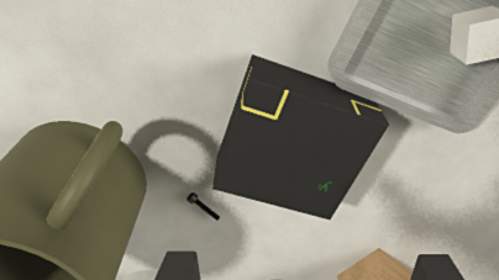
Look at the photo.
Right now, the box near x=295, y=140 is 10.4 centimeters from the gripper tips.
To be level with the mug near x=20, y=216, the gripper must still advance 5.0 centimeters.
The gap between the jaw tips and the tray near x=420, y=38 is about 15.7 centimeters.
Seen from the camera, the bolt lies at a depth of 27.0 centimeters.
